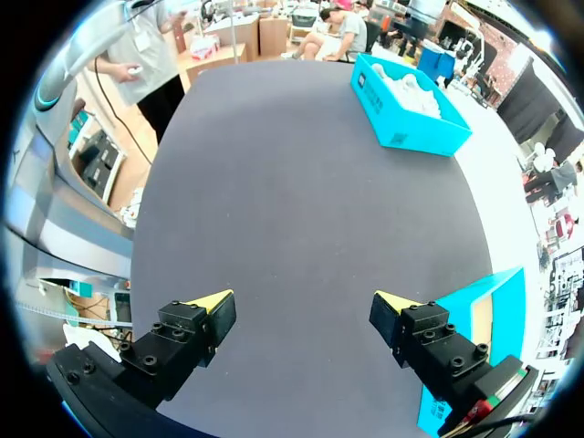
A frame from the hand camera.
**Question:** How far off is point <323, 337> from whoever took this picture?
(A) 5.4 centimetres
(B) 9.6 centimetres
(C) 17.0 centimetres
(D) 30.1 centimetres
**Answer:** D

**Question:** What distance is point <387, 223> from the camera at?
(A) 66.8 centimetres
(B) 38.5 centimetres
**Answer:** B

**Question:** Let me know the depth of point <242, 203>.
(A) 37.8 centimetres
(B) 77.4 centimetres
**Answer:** A

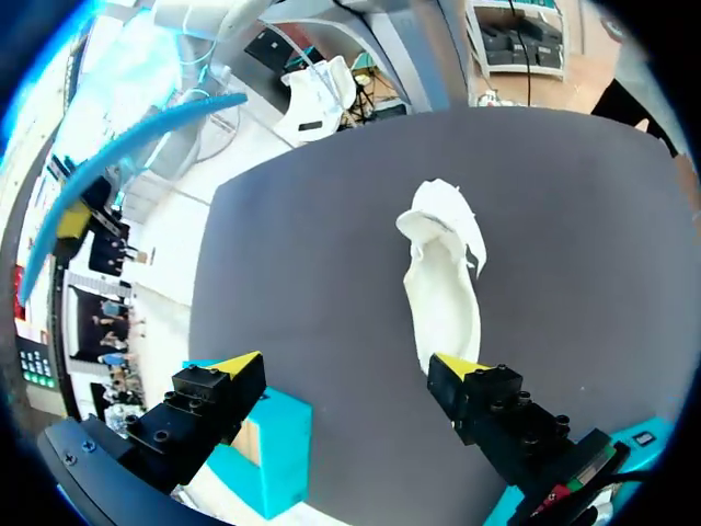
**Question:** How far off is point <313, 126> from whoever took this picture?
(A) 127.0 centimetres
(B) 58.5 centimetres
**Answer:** A

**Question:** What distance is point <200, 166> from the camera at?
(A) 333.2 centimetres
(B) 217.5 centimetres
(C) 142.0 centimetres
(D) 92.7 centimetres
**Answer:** A

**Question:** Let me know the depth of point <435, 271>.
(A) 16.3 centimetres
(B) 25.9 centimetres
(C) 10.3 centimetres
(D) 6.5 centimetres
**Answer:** B

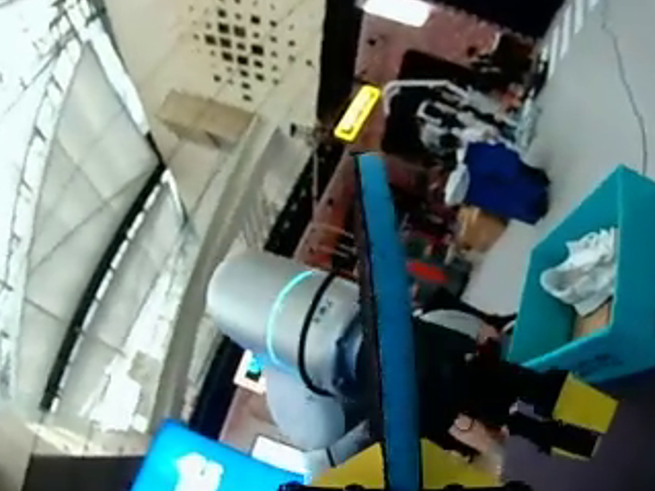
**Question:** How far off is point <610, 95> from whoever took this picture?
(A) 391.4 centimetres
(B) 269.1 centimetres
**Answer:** B

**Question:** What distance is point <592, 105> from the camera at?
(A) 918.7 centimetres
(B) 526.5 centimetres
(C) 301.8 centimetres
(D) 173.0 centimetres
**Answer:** C

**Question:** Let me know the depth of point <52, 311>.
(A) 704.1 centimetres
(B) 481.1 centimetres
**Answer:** B

